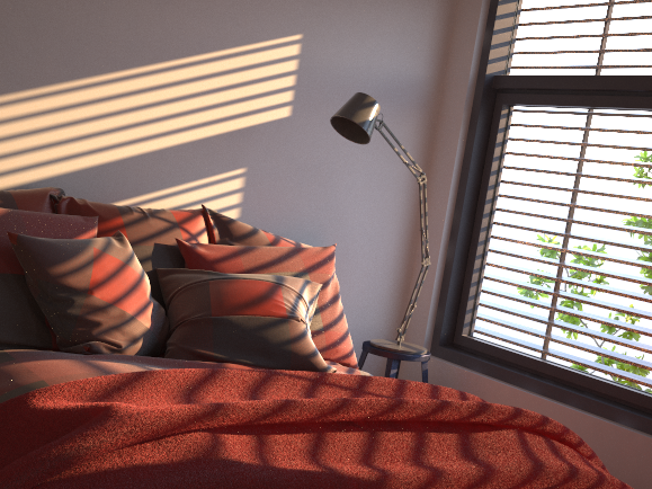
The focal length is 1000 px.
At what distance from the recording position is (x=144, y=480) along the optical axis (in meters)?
2.23

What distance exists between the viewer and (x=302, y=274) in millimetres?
4161

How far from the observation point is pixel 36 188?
4016 millimetres

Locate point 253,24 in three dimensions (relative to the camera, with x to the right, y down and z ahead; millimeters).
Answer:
(-324, -982, 4604)

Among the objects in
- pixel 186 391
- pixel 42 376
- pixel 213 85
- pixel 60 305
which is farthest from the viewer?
pixel 213 85

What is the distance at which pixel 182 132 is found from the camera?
14.7ft

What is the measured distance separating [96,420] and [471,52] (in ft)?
10.8

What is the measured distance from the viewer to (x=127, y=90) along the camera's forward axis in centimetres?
432

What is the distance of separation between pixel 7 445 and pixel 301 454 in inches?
29.0

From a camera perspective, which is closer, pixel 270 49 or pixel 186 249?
pixel 186 249

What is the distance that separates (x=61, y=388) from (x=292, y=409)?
2.06ft

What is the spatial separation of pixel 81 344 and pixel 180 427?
43.5 inches

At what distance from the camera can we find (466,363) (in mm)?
4950

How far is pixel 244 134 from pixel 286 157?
0.25 metres

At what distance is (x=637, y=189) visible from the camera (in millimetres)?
4352

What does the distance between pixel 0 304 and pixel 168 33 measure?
1.56m

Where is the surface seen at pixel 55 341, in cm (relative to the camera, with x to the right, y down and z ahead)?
(-94, 34, 346)

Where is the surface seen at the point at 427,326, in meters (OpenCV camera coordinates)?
(0.53, 0.42, 5.16)

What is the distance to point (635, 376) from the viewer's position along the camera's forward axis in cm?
424

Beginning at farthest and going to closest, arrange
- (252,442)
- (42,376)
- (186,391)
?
(42,376), (186,391), (252,442)

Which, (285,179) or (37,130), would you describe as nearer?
(37,130)

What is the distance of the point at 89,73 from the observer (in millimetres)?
4223

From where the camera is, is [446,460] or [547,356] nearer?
[446,460]
